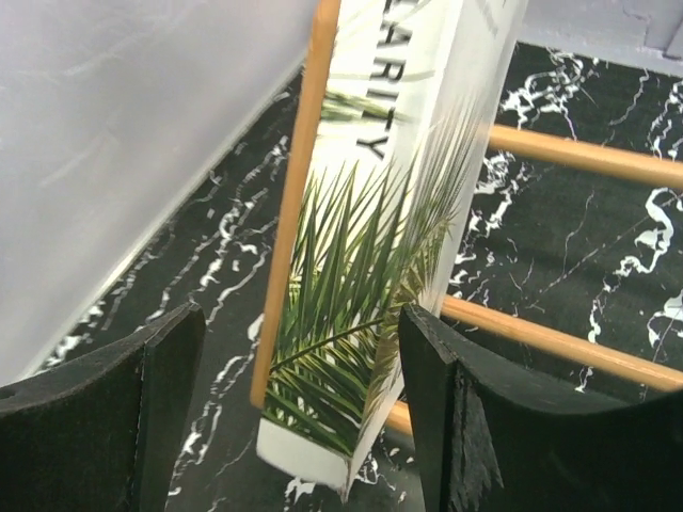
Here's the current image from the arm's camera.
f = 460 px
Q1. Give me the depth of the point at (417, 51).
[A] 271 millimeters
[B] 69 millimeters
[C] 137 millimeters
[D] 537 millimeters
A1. C

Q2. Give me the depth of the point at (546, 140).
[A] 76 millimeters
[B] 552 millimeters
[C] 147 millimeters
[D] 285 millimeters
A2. D

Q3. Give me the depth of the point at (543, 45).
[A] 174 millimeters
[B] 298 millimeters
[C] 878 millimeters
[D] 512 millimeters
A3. D

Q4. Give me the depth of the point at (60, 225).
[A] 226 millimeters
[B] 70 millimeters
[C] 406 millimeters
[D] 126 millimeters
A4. C

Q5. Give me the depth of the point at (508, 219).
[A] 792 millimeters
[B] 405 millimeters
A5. B

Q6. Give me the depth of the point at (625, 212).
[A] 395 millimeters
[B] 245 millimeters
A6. A

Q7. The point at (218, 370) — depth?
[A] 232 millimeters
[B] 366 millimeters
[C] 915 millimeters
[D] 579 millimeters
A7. B

